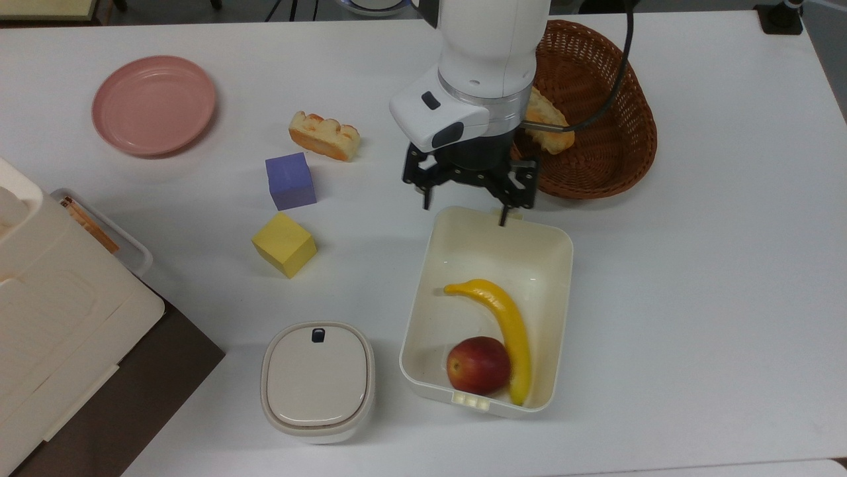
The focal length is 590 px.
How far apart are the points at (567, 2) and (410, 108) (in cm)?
18.7
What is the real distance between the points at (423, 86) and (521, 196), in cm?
18.9
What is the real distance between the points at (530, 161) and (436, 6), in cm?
19.7
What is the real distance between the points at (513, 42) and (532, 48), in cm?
2.5
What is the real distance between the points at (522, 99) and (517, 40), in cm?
7.2
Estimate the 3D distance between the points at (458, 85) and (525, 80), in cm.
5.8
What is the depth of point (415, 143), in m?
0.52
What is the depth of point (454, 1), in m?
0.45
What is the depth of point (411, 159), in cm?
63.9
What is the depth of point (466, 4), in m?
0.44
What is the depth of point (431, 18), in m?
0.51
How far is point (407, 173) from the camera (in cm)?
66.1
